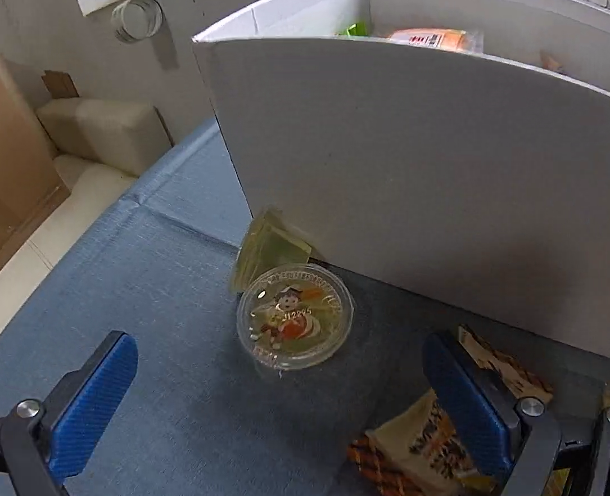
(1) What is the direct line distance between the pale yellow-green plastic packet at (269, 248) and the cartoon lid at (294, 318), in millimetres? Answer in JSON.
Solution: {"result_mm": 40}
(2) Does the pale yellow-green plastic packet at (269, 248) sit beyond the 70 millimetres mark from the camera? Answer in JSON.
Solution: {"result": true}
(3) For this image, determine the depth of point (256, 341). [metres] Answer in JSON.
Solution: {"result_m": 0.130}
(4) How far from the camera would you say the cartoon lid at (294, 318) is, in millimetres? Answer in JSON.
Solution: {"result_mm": 132}
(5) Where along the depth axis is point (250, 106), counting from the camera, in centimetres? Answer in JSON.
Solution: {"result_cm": 12.1}
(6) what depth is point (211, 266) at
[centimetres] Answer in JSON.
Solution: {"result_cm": 19.4}
